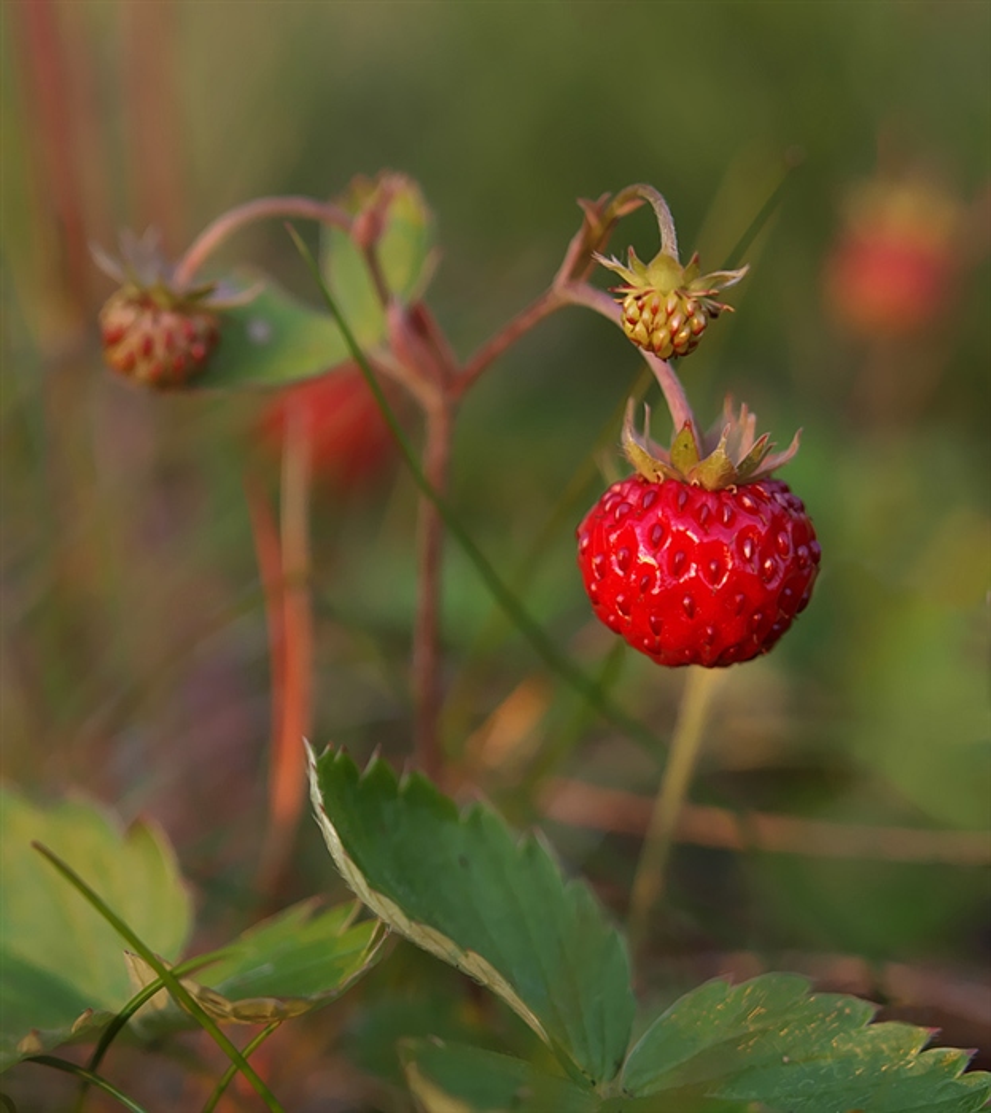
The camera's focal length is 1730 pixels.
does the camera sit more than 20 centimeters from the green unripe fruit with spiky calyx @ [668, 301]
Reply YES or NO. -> NO
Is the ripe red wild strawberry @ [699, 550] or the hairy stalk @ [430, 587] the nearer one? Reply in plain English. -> The ripe red wild strawberry, by the look of it.
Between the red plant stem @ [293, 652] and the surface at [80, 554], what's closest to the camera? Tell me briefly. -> the red plant stem @ [293, 652]
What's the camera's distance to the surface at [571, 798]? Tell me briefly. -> 13.7 centimeters or so.
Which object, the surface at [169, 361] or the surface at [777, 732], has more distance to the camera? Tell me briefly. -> The surface at [777, 732] lies farther out.
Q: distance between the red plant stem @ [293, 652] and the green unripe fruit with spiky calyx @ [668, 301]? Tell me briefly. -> Estimated: 5.3 centimeters.
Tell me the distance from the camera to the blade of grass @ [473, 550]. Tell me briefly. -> 10.8 centimeters from the camera.
